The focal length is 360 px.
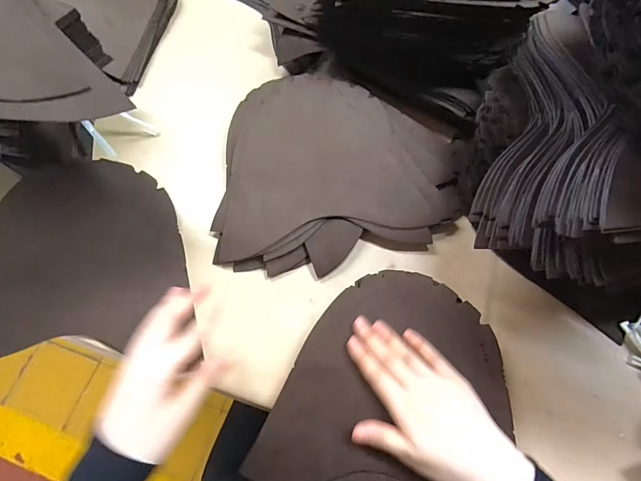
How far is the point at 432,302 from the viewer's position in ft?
1.282

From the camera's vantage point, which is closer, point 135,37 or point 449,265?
point 449,265

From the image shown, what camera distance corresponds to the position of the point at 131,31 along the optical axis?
0.555 m

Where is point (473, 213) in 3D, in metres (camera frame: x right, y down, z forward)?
(0.151, -0.026, 0.359)

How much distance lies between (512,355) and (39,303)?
0.517 m

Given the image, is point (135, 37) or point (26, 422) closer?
point (135, 37)

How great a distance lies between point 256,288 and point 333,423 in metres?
0.163

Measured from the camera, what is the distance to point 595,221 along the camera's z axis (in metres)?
0.248

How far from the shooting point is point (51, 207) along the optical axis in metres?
0.409

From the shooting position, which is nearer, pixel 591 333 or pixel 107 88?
pixel 107 88

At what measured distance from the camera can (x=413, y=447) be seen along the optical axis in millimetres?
319

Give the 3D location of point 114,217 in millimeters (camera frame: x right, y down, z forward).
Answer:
(-237, -27, 420)

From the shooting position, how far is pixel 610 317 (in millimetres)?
414

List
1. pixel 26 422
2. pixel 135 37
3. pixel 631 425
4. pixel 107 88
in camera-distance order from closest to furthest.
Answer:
pixel 107 88 < pixel 631 425 < pixel 135 37 < pixel 26 422

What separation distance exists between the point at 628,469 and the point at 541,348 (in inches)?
5.12

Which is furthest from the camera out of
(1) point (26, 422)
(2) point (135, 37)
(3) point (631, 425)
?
(1) point (26, 422)

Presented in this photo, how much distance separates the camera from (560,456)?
1.175ft

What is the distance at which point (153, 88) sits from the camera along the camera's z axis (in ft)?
1.733

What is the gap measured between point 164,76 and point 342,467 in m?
0.555

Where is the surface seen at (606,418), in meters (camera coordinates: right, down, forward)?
(0.296, 0.184, 0.378)

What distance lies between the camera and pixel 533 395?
1.255ft

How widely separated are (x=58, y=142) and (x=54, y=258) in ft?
0.453

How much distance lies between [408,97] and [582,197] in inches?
11.70
